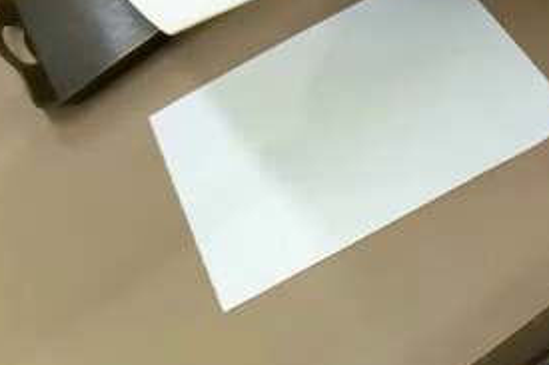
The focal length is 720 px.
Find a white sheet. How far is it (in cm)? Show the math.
Position in the image: (400, 96)
Opposite edges: (186, 214), (509, 39)
Size in pixels = sqrt((509 - 186)^2 + (214 - 39)^2) = 367 px
True size ≈ 29.2 cm
Distance = focal length * true size / size in pixels = 720 * 29.2 / 367 = 57.3 cm
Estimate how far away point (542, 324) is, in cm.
42.7
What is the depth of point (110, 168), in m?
0.603
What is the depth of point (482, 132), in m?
0.519
